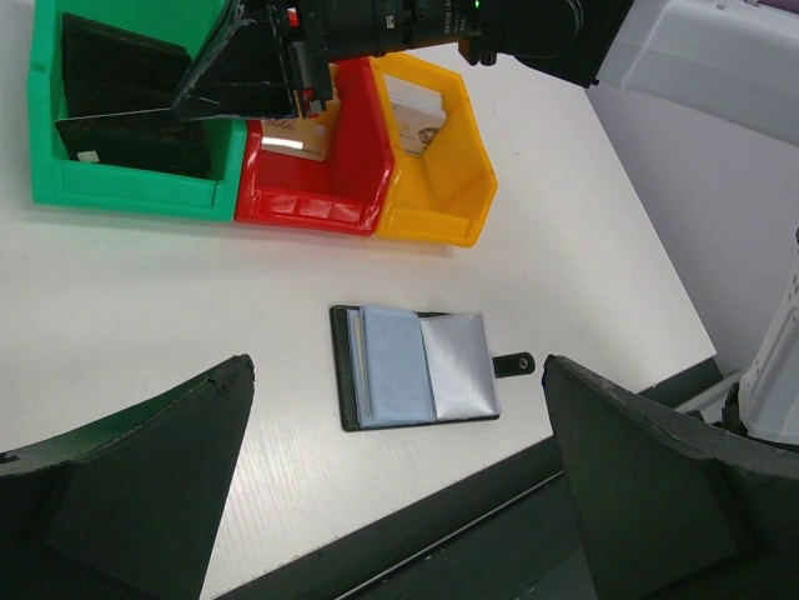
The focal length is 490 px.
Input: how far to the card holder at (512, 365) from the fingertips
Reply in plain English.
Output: The gap between the jaw tips and the card holder at (512, 365) is about 34.4 cm.
